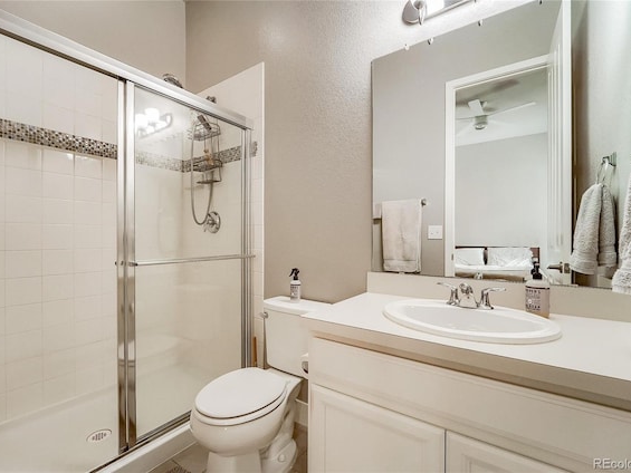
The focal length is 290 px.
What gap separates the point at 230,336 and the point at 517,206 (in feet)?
5.41

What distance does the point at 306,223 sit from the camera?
5.38 feet

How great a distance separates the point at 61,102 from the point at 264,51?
3.83ft

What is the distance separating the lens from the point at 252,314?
189 cm

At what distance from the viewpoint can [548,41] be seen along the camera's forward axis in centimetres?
106

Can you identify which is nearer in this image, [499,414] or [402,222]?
[499,414]

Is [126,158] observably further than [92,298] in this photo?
No

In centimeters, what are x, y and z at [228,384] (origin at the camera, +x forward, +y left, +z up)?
(125, 38, -64)

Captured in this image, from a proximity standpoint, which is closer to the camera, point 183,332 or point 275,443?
point 275,443

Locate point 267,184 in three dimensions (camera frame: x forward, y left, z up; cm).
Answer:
(181, 30, 32)

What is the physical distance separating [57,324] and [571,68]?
2551 mm

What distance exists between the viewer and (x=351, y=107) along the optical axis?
1.48 m

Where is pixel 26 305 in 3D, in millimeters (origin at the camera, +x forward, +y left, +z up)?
(1428, 1462, -348)

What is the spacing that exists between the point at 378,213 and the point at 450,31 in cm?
80

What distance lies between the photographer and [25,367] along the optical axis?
4.67ft

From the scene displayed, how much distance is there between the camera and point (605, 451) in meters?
0.60

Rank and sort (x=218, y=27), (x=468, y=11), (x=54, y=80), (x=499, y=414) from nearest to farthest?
(x=499, y=414) < (x=468, y=11) < (x=54, y=80) < (x=218, y=27)

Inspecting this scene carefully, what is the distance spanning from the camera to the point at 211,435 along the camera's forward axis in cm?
102

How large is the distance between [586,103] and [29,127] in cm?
239

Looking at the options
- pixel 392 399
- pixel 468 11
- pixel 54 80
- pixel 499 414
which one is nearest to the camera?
pixel 499 414

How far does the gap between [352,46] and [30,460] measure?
7.98ft

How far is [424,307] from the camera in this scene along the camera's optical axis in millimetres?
1095

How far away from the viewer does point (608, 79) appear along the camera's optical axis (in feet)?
3.14
